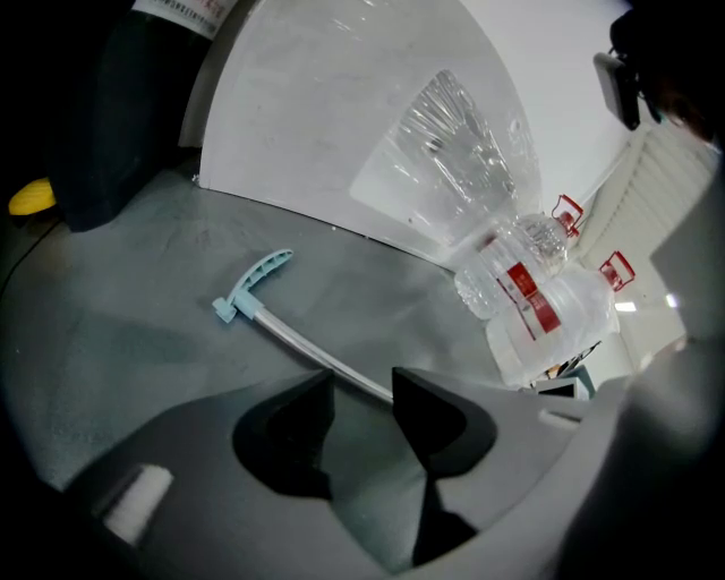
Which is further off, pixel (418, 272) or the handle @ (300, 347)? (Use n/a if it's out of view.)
Pixel (418, 272)

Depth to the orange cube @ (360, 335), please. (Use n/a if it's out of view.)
n/a

